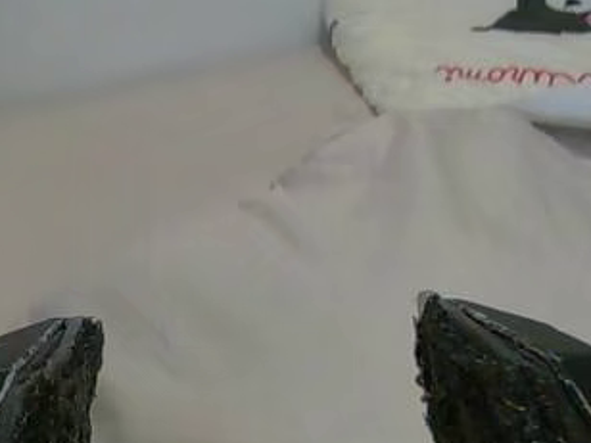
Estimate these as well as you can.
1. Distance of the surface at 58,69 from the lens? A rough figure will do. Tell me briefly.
Around 896 millimetres.
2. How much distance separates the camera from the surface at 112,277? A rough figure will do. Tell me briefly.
463 millimetres or so.
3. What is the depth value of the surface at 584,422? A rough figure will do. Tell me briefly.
Looks like 74 millimetres.
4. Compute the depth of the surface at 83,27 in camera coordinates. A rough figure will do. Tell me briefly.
Around 882 millimetres.
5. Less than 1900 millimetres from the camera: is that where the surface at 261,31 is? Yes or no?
yes
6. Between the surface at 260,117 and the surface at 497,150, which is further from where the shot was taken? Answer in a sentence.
I'd go with the surface at 260,117.
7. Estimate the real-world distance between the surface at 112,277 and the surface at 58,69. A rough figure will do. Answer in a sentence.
That's roughly 510 millimetres.
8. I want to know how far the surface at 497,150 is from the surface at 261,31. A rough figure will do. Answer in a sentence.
I'd say 532 millimetres.
